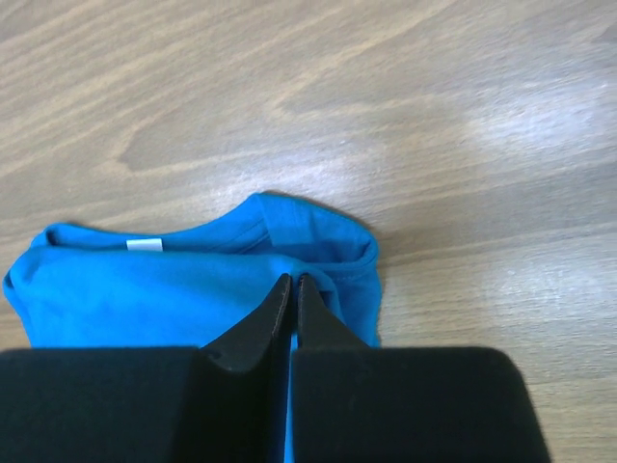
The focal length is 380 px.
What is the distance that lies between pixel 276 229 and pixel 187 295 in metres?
0.055

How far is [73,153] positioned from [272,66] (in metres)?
0.142

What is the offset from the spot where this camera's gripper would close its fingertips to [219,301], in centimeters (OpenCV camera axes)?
(-3.9, 1.3, 3.5)

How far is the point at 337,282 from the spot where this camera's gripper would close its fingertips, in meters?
0.038

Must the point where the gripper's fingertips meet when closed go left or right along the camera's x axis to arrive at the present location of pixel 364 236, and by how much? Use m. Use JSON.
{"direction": "right", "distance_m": 0.032}

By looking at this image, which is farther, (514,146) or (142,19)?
(142,19)

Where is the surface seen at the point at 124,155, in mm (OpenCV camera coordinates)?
(-110, -46, 222)

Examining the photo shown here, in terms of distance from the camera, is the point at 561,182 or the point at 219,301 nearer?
the point at 561,182

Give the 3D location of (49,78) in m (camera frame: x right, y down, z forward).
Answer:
(-0.159, -0.094, 0.228)

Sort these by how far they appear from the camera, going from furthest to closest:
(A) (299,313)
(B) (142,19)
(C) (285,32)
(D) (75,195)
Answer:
(D) (75,195) → (B) (142,19) → (C) (285,32) → (A) (299,313)

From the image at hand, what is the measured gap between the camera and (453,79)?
0.534ft

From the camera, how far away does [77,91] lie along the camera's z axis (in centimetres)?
22.3

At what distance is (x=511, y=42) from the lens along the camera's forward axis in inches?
6.04

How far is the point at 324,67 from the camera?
0.584 ft

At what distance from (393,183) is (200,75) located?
0.379 feet

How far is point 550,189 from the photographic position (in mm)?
160

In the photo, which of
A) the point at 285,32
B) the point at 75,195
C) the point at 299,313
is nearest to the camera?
the point at 299,313

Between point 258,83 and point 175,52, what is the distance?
5.1 cm

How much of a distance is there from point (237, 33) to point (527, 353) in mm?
209

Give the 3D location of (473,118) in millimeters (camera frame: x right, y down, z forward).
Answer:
(71, -50, 163)

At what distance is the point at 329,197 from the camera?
0.623 ft

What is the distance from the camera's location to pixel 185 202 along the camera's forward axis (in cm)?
21.6

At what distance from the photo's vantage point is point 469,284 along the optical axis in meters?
0.178

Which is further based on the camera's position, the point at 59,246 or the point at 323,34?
the point at 59,246

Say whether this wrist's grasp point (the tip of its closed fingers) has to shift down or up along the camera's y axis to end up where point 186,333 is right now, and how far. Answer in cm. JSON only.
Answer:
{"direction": "down", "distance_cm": 3.1}

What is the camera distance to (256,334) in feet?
0.292

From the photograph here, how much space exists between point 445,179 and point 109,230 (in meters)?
0.201
